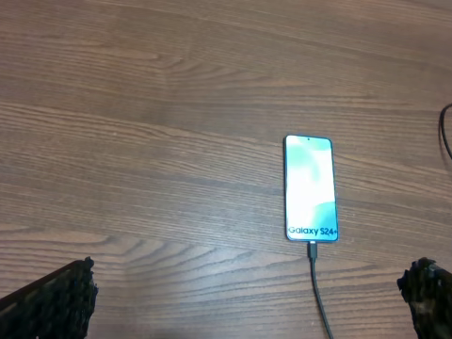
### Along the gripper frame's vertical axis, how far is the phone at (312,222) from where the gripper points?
down by 18.4 centimetres

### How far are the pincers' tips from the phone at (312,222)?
approx. 35.4 centimetres

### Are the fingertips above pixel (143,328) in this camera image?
yes

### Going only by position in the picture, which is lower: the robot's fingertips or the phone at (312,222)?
the robot's fingertips

